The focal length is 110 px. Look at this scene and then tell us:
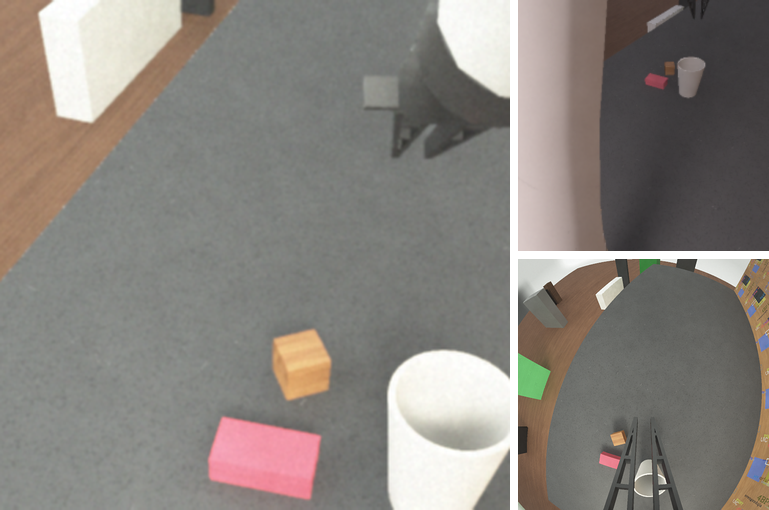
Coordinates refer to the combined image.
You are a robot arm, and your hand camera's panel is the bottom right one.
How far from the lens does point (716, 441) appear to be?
0.838 feet

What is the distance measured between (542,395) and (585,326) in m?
1.034

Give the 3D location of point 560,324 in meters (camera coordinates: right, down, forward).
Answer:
(-1.196, -0.861, 1.117)

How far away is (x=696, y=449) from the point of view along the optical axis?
254 millimetres

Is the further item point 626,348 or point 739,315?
point 739,315

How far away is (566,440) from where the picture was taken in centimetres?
26.2

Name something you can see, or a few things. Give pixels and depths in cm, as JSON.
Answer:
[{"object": "cube", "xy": [618, 438], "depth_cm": 24.0}, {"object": "block", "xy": [609, 460], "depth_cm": 23.4}, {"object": "cup", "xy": [646, 480], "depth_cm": 20.5}]

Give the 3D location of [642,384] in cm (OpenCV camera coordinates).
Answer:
(-0.2, -0.1, 30.1)

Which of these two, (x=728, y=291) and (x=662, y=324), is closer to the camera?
(x=662, y=324)

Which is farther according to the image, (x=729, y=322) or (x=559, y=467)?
(x=729, y=322)

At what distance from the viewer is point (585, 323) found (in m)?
1.188

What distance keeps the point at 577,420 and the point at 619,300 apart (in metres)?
0.507

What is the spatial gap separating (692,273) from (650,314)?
759 mm

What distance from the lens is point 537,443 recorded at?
0.816 meters

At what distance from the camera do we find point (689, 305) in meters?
0.384

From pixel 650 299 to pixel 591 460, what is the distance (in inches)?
25.63

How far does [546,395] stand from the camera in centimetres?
96.5

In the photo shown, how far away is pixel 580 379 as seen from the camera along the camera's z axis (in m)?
0.309
